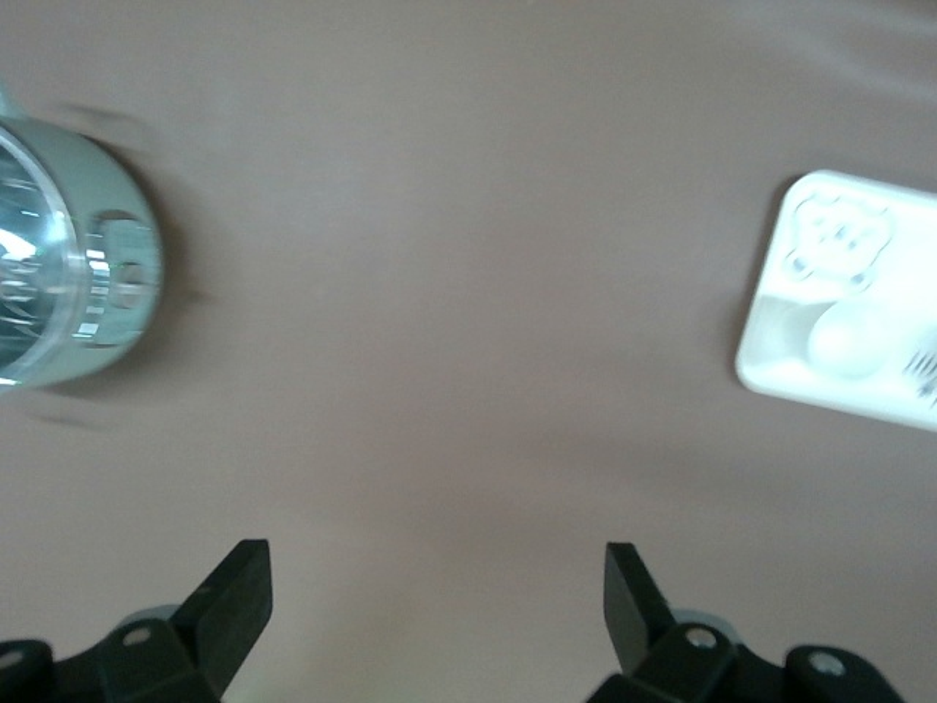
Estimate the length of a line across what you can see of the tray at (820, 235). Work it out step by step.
Real size: about 22.8 cm
Opposite edges: (832, 408), (882, 183)
Size in pixels = sqrt((882 - 832)^2 + (408 - 183)^2) = 230 px
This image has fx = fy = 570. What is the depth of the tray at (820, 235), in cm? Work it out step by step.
Depth = focal length * real size / size in pixels = 570 * 22.8 / 230 = 56.5 cm
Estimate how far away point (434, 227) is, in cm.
56.8
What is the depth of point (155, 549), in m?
0.626
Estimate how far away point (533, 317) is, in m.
0.582
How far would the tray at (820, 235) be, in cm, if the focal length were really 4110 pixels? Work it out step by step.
Depth = focal length * real size / size in pixels = 4110 * 22.8 / 230 = 407.4 cm
